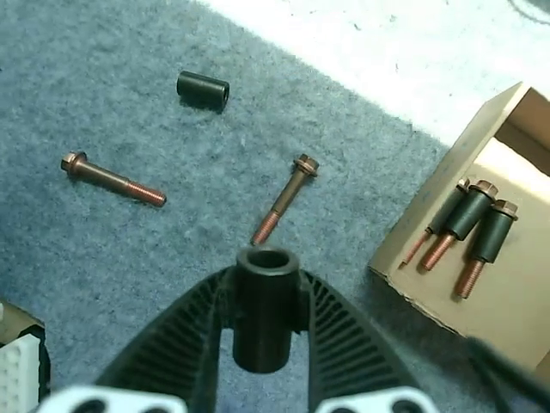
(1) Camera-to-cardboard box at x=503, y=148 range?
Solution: 292 mm
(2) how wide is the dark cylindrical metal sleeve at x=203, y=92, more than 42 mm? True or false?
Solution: False
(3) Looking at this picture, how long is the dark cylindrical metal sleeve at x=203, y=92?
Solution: 37 mm
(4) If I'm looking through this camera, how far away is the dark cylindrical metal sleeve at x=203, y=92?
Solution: 278 mm
